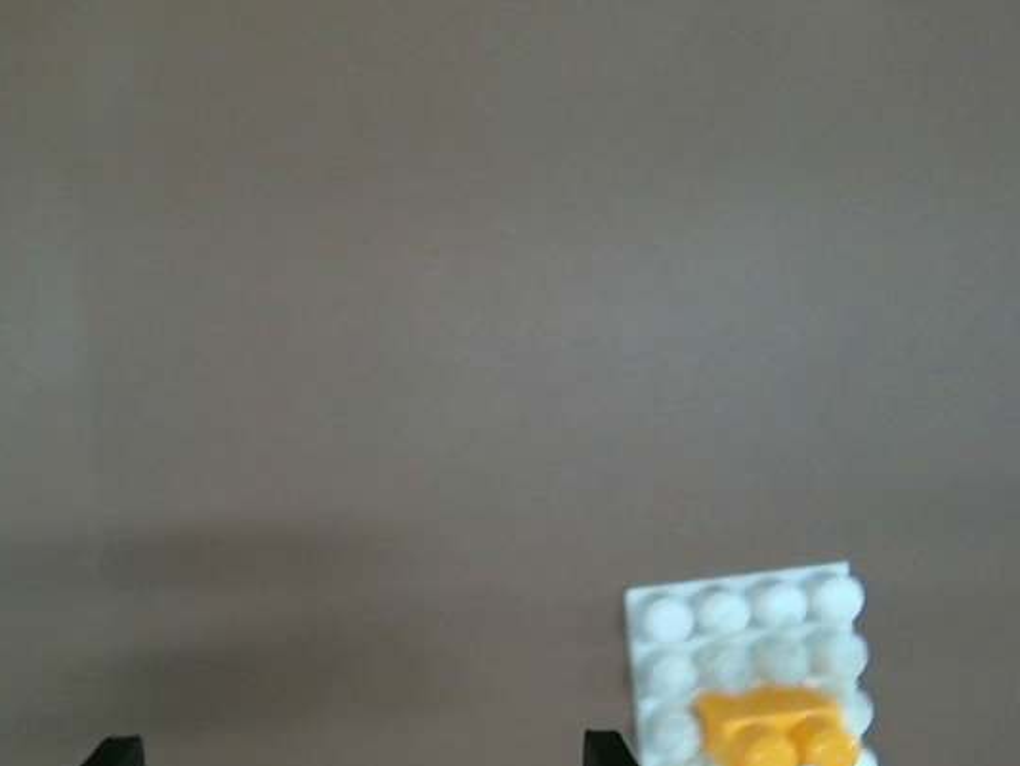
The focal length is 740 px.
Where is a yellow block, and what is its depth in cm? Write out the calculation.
Location: (763, 730)
Opposite edges: (704, 744), (840, 727)
Size in pixels = √((840 - 704)² + (744 - 727)²) = 137 px
Actual size ≈ 6.6 cm
Distance = focal length · actual size / size in pixels = 740 · 6.6 / 137 = 35.6 cm
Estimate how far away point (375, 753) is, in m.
0.408
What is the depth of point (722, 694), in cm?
39.9
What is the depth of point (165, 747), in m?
0.404
